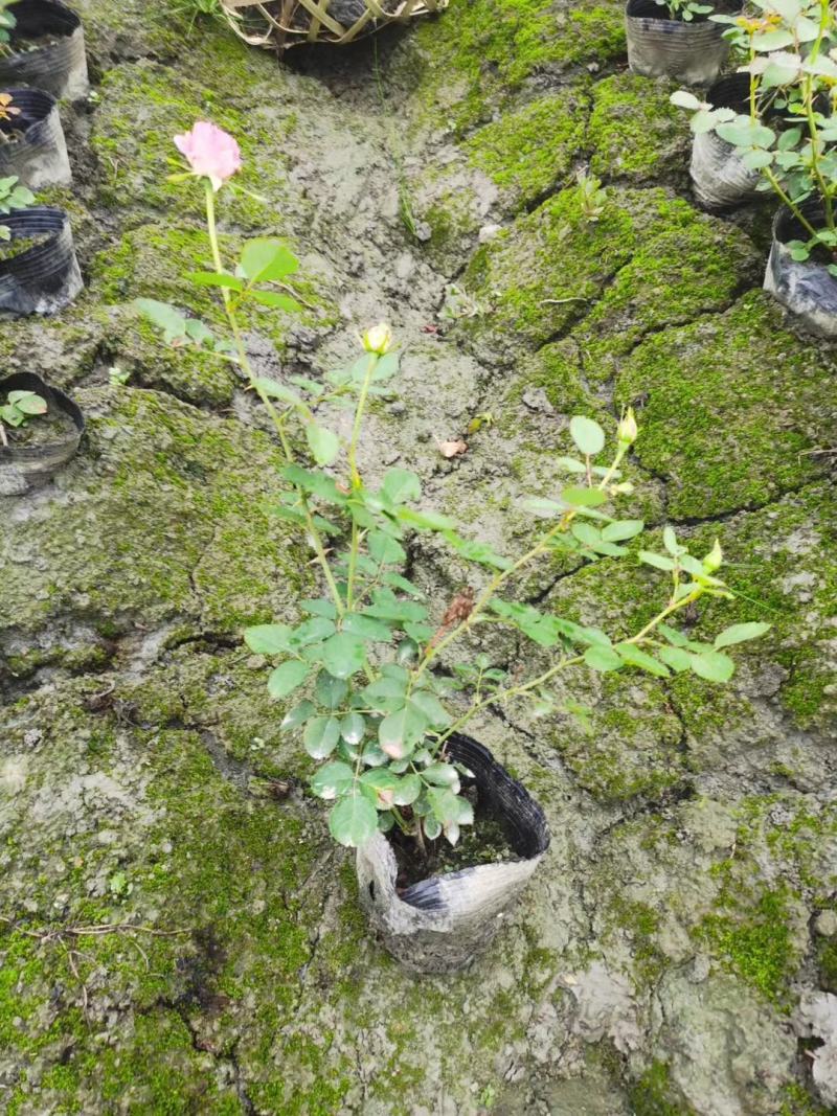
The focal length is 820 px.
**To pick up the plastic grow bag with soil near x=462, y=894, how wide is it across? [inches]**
About 4.4 in.

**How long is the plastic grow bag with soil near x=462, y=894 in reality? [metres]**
About 0.159 m.

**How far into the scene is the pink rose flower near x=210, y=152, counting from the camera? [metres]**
About 0.432 m.

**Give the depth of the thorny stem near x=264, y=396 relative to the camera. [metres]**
About 0.461 m.

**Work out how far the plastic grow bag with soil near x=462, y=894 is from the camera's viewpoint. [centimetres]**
About 57.5 cm.

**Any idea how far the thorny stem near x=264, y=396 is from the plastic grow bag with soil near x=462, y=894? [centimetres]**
About 36.7 cm.

